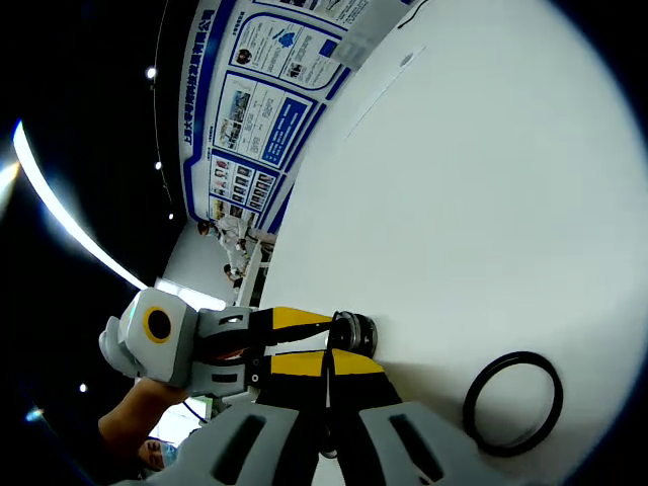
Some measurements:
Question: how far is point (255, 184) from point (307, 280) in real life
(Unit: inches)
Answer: 122.3in

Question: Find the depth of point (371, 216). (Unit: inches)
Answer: 8.0in

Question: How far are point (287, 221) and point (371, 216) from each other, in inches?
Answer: 21.3in

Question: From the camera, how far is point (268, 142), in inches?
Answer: 91.8in

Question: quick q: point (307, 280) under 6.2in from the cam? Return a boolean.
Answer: False

